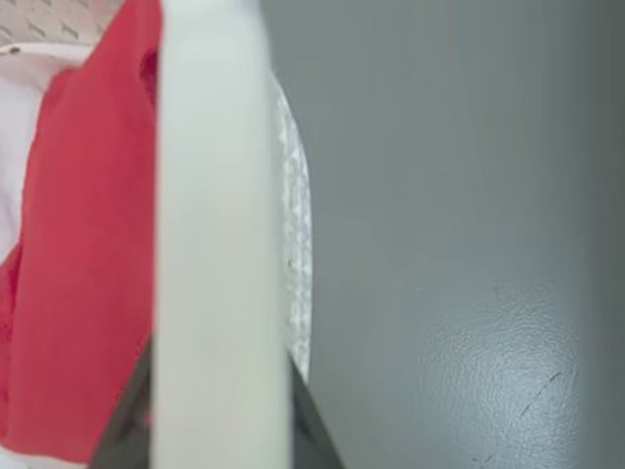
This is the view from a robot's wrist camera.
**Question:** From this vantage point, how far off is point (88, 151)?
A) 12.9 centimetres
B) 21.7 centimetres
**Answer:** A

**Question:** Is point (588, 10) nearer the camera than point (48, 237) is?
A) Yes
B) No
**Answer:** B

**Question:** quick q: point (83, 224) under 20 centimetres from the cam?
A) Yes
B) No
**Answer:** A

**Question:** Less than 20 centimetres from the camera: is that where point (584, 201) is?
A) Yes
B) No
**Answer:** B

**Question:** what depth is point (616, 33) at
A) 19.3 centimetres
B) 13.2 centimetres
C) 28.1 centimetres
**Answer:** C

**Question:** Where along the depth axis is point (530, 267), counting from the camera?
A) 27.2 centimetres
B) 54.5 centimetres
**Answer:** A

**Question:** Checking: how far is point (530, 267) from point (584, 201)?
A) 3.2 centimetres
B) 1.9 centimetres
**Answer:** A

